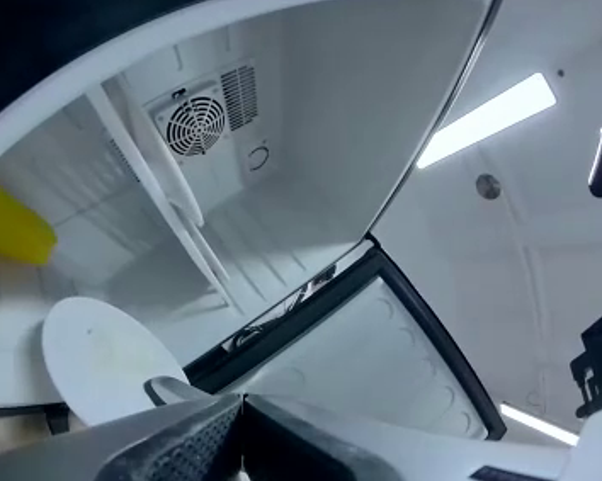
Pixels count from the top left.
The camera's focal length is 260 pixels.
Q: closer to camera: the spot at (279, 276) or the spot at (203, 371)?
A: spot at (203, 371)
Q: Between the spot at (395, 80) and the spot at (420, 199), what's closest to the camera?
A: spot at (395, 80)
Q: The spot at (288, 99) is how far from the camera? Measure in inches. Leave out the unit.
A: 13.5
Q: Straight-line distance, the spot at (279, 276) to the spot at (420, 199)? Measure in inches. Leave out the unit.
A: 101.1
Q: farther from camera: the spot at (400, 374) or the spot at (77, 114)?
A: spot at (400, 374)
